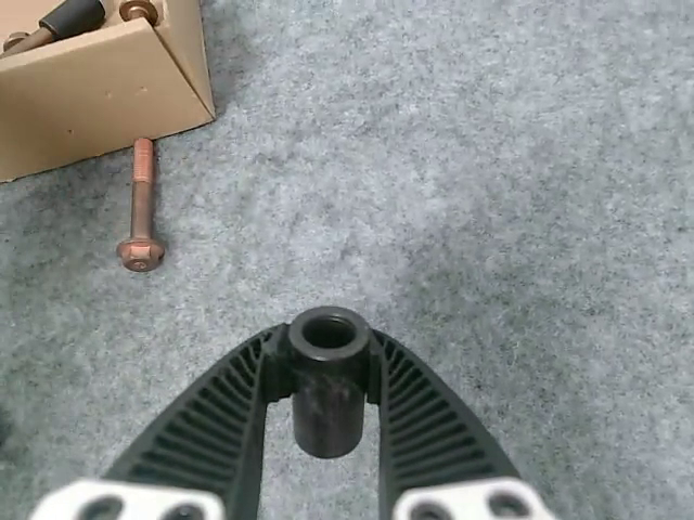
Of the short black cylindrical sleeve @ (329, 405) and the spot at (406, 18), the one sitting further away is the spot at (406, 18).
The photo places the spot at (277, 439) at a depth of 8.1 inches.
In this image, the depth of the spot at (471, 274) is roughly 8.6 inches.
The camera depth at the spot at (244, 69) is 10.9 inches.
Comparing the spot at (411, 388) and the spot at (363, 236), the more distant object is the spot at (363, 236).
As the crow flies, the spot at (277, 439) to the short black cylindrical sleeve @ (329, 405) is 3.8 inches.
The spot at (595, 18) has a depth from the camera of 10.1 inches.
